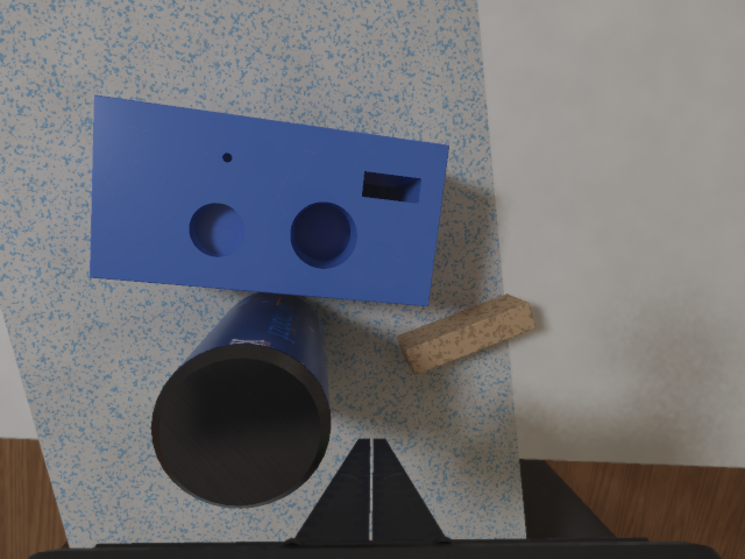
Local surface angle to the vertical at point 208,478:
90°
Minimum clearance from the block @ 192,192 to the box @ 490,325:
3 centimeters
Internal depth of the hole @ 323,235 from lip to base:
4 centimeters
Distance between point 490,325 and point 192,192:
18 centimeters
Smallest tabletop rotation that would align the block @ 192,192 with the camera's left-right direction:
6°
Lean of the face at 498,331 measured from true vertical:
90°
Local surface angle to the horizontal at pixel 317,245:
0°
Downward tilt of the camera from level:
79°
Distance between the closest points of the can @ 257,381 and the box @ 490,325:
5 centimeters
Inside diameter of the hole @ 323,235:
3 centimeters
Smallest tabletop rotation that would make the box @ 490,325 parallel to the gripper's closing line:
18°
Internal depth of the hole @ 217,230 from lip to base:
1 centimeter
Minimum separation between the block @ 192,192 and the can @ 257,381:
1 centimeter
